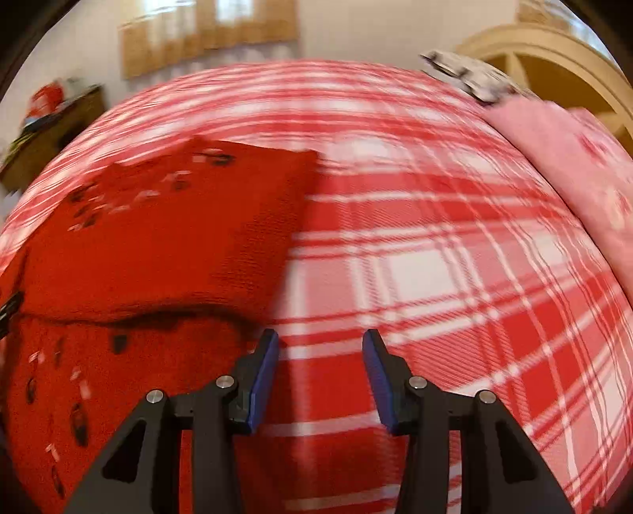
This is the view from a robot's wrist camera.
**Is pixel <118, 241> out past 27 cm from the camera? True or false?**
False

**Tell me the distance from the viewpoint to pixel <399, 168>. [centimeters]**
Somewhere near 22 cm.

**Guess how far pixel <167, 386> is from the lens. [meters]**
About 0.10 m.

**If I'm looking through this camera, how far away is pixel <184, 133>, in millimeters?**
About 277 mm from the camera.

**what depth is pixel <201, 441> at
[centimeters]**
5 cm, roughly.

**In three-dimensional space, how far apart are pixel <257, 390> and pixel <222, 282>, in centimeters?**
Just about 7 cm.

